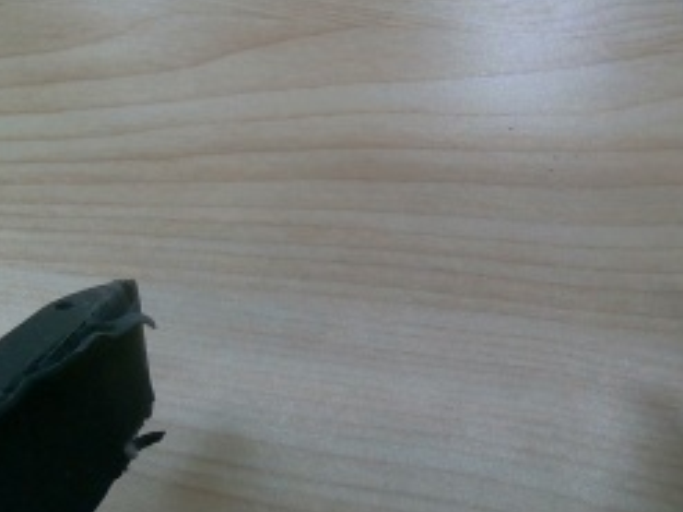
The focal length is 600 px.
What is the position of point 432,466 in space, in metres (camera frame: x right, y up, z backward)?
(0.015, -0.035, -0.099)

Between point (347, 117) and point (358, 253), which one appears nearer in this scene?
point (358, 253)

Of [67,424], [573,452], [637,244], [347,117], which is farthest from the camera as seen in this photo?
[347,117]

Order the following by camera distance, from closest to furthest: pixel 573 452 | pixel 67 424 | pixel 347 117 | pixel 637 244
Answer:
pixel 67 424 < pixel 573 452 < pixel 637 244 < pixel 347 117

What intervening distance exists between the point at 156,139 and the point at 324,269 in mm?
56

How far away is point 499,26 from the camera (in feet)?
0.521

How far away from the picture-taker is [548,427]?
0.100 m

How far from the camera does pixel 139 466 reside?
0.104 meters

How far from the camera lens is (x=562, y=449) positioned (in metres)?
0.098

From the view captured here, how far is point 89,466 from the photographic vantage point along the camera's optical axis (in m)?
0.074

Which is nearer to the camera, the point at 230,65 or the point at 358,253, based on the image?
the point at 358,253

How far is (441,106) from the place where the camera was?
14.4 cm

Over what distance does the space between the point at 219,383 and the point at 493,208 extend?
6.5cm

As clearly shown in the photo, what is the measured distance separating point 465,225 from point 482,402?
0.126 feet

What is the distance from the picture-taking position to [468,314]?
0.113 m

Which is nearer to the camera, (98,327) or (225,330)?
(98,327)

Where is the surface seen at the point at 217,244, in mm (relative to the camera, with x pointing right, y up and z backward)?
(-26, 2, -128)

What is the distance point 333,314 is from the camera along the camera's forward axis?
4.58 inches

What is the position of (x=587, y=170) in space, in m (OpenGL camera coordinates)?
(0.055, 0.019, -0.130)

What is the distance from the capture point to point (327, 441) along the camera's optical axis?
0.103 m

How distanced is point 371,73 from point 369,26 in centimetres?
1.9

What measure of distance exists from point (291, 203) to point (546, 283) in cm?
5.6

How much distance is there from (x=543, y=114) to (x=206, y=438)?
0.102 m
